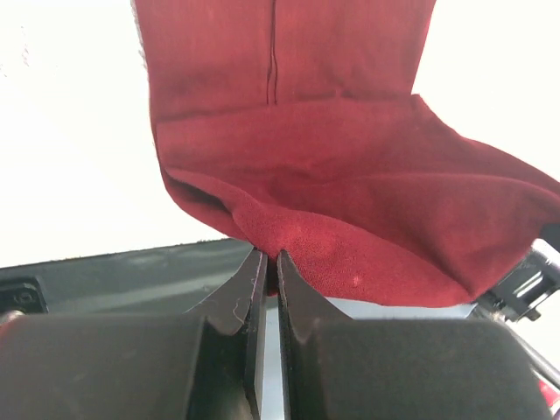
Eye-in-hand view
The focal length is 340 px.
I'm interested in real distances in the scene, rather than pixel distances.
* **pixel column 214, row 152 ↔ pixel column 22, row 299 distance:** 0.21 metres
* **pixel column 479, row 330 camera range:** 0.03 metres
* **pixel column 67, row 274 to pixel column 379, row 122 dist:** 0.30 metres
